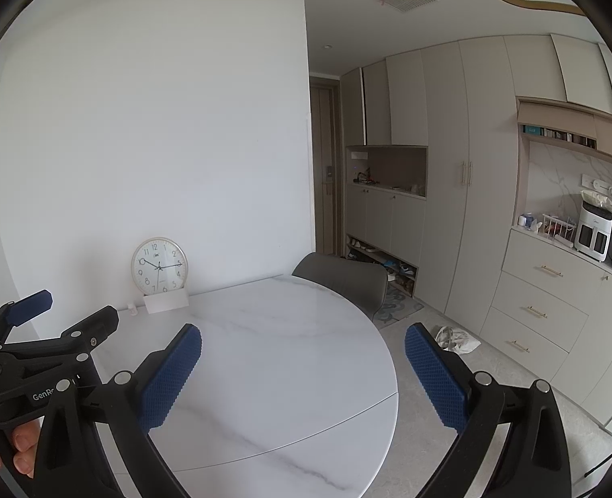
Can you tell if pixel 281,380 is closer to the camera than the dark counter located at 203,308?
not found
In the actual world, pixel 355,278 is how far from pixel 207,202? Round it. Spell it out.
twenty-eight inches
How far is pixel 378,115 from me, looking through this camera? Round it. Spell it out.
eighty-three inches
